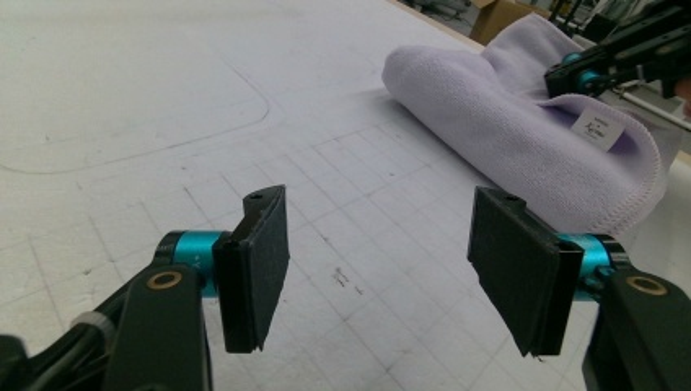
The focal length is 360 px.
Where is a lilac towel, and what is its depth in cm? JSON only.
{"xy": [473, 95], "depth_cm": 23.2}
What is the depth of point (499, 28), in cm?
248.5
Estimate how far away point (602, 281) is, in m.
0.069
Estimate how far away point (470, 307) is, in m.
0.159
